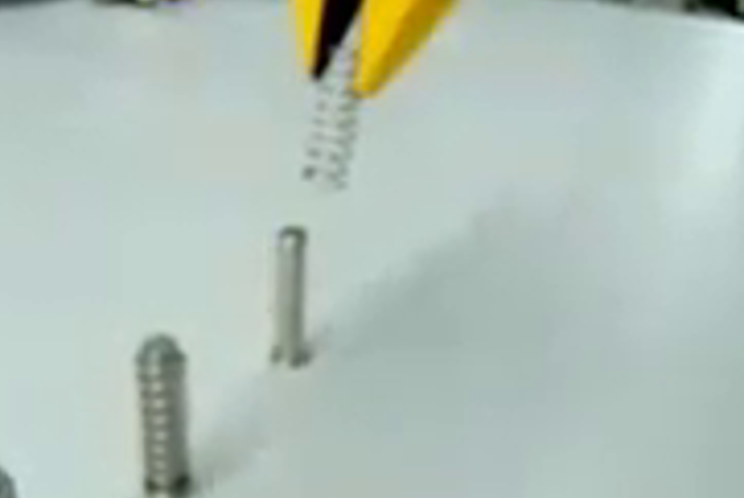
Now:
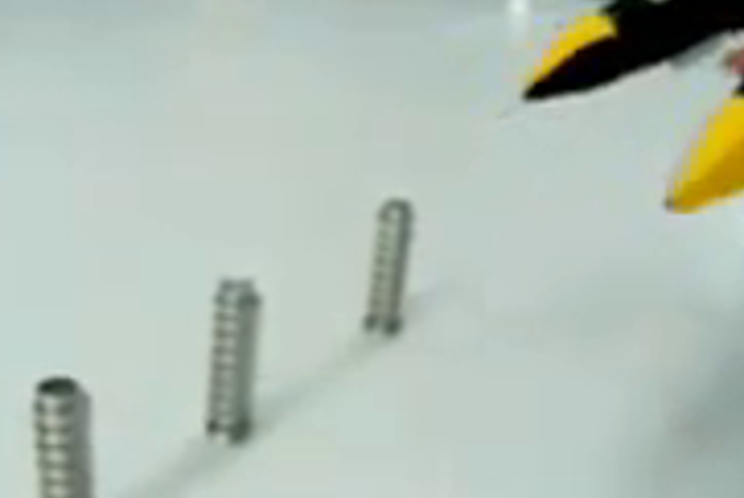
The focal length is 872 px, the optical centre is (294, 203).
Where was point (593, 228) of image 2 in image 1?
[531, 234]
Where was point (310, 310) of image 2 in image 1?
[244, 350]
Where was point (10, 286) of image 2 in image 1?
out of view
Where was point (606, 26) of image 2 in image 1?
moved
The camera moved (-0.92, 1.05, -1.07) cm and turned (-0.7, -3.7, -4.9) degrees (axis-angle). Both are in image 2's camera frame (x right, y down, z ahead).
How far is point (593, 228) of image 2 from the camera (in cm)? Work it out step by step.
In image 1: (531, 234)
Lens distortion: too large to triangulate
Depth ≈ 49.8 cm
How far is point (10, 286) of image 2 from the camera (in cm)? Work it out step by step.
In image 1: out of view, so can't triangulate
Depth ≈ 37.7 cm
